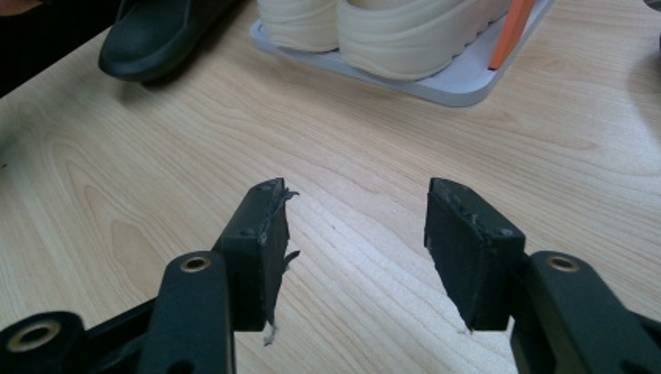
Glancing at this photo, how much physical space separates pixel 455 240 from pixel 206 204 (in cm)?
19.4

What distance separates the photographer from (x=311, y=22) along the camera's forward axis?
0.855 feet

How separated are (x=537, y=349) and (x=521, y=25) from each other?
0.758ft

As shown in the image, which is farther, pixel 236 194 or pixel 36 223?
pixel 36 223

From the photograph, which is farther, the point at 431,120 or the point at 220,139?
the point at 220,139

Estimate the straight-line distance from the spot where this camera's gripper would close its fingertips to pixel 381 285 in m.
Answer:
0.08

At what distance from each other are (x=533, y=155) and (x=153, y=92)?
1.105 feet

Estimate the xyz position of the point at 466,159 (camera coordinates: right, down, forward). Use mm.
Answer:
(85, -17, 210)

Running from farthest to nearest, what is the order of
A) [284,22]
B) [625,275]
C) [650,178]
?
[284,22] > [650,178] > [625,275]

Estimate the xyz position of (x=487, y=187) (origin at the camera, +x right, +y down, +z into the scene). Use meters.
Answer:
(0.091, 0.001, 0.196)

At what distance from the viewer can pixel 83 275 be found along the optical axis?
0.751ft

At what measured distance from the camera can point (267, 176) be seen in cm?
24.0

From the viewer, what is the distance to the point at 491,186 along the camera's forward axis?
19.6 centimetres

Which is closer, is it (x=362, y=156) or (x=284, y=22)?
(x=362, y=156)

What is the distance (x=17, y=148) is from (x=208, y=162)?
0.23 metres

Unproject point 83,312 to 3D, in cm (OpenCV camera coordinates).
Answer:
(-15.5, 7.9, 21.2)

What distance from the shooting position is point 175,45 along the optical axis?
31.3cm

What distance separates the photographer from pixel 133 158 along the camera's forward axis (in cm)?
28.7

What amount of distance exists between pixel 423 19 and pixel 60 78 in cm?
43.0

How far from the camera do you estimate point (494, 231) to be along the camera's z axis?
0.07 metres

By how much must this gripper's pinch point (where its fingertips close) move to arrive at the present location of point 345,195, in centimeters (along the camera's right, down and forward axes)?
(0.1, -0.1, 10.3)

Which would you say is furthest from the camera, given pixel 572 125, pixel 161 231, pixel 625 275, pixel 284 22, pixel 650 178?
pixel 284 22

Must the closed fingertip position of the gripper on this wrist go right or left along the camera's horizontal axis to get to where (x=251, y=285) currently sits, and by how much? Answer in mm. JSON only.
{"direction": "left", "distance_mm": 26}

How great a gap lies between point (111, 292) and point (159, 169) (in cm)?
9.9

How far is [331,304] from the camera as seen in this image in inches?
7.05

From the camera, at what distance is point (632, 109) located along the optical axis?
20.3cm

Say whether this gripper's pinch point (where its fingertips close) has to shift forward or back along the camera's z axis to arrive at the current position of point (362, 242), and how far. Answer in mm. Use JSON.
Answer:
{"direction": "forward", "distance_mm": 83}
